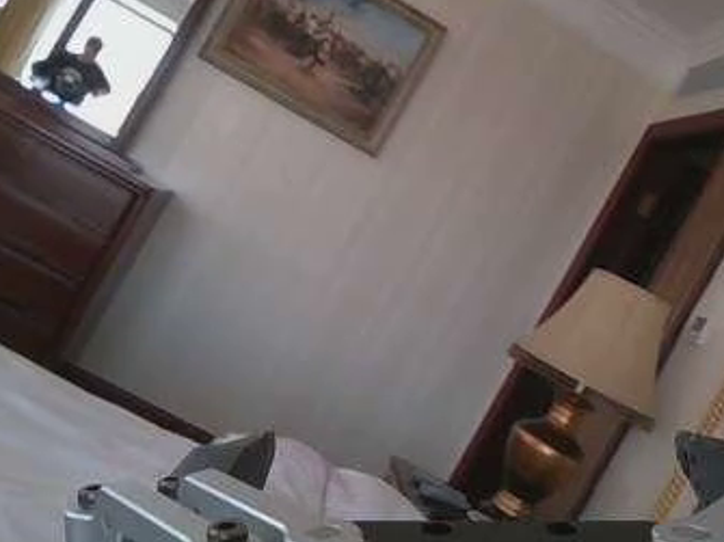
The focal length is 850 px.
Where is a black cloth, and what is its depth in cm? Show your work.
Pixel: (70, 76)
Endpoints: (37, 87), (98, 65)
Span in pixels = √((98 − 37)² + (87 − 65)²) = 65 px
Real span ≈ 23.9 cm
Distance from the camera = focal length × real span / span in pixels = 850 × 23.9 / 65 = 312.5 cm
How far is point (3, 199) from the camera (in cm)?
275.7
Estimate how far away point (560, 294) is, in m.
3.503
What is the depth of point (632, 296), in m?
2.184
